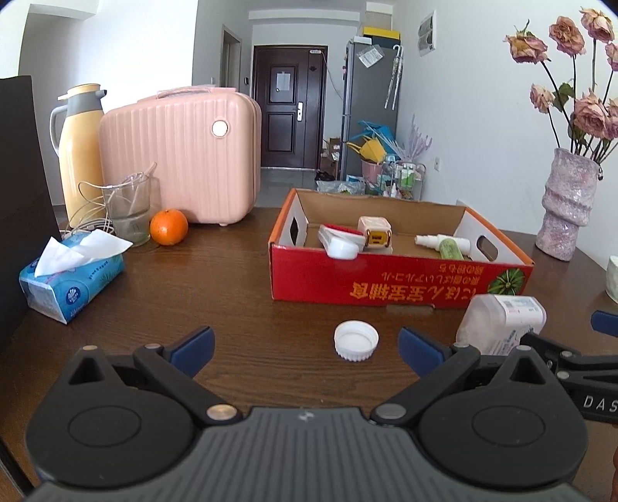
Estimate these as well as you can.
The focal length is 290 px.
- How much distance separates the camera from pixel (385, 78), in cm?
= 244.1
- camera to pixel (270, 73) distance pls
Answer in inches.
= 151.7
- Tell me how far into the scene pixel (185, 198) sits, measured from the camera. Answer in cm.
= 46.1
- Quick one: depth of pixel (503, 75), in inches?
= 33.6
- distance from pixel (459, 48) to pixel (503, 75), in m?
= 0.535
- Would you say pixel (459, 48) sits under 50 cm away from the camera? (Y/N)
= N
